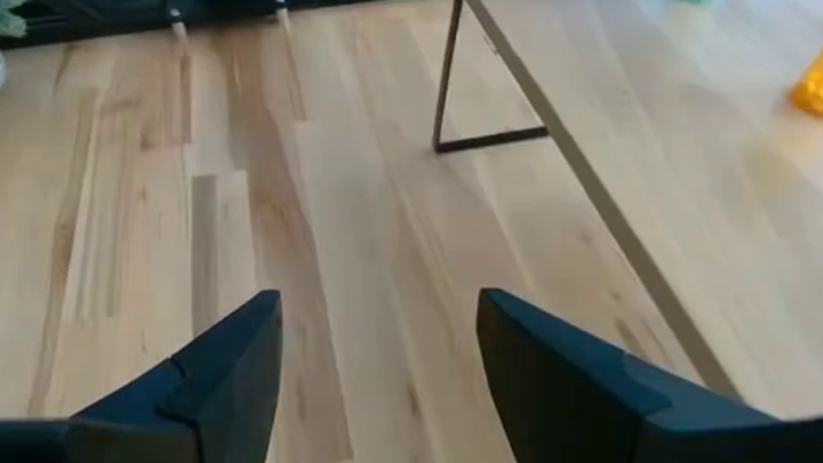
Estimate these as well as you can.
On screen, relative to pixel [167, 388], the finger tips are higher.
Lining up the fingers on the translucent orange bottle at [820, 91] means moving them 20.0 cm right and 2.8 cm up.
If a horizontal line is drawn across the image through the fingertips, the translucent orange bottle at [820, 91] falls above it.
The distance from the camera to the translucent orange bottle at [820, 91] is 22.7 cm.
